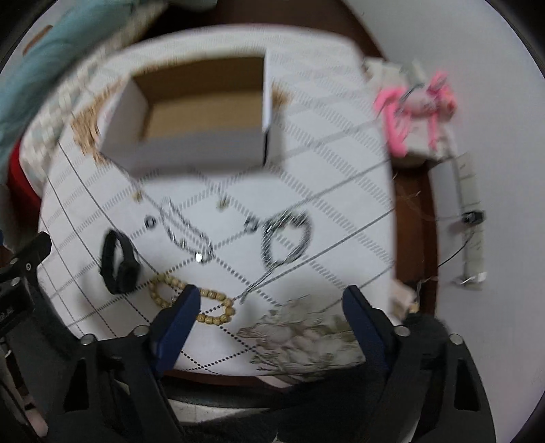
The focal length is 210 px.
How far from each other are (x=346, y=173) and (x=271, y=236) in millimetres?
117

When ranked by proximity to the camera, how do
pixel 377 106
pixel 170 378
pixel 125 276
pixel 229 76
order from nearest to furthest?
pixel 125 276
pixel 229 76
pixel 170 378
pixel 377 106

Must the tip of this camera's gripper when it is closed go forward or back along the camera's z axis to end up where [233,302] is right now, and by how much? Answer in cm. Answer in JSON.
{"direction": "forward", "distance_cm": 7.9}

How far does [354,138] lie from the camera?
239 mm

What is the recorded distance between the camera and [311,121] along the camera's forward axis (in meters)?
0.239

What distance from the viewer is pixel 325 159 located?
0.765 ft

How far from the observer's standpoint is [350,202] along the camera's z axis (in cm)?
22.8

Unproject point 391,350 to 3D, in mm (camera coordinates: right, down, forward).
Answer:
(46, 45, 61)

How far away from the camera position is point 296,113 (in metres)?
0.239

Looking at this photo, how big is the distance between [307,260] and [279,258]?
0.095ft

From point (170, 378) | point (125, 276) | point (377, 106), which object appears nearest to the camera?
point (125, 276)

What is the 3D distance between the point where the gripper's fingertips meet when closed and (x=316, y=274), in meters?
0.100

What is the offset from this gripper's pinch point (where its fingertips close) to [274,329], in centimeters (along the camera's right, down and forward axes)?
(0.2, 6.8, 7.8)

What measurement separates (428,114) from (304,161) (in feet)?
2.203

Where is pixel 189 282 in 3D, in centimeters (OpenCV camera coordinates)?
(-8.7, 5.5, 20.9)

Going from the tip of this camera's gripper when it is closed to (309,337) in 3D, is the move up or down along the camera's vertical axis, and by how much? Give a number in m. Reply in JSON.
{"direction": "down", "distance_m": 0.080}

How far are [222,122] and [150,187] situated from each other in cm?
11.8

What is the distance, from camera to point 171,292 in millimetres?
206

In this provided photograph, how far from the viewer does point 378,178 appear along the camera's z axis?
9.21 inches

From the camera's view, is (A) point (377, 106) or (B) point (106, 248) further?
(A) point (377, 106)

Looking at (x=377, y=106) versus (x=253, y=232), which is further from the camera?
(x=377, y=106)

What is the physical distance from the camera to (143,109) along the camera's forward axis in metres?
0.217

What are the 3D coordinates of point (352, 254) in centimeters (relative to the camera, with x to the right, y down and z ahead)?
(9.1, 2.5, 22.1)

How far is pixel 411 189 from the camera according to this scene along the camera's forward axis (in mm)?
710

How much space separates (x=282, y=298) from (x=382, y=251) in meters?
0.128

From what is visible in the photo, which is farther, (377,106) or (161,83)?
(377,106)

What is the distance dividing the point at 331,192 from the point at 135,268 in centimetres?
23.6
